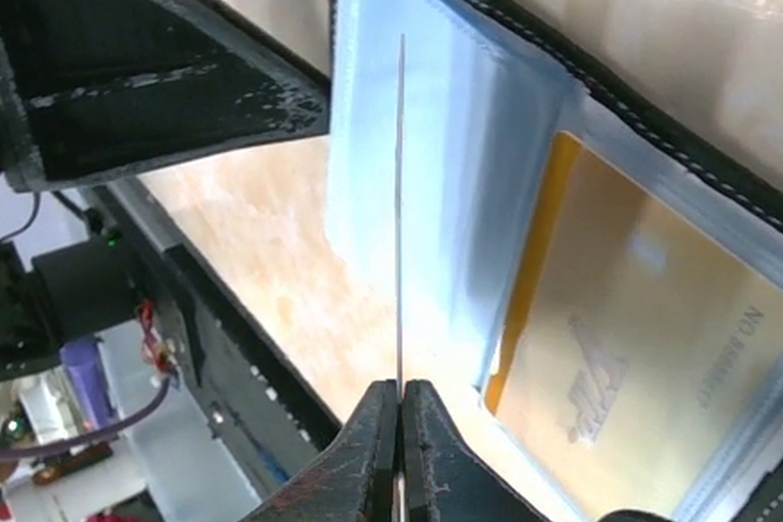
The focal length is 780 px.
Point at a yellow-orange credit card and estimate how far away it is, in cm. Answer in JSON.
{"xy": [653, 326], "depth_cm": 14.8}
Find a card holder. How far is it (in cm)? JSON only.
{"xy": [510, 93], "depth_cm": 15.3}
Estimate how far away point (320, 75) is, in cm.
21.9
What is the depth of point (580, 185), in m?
0.149
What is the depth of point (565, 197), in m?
0.153
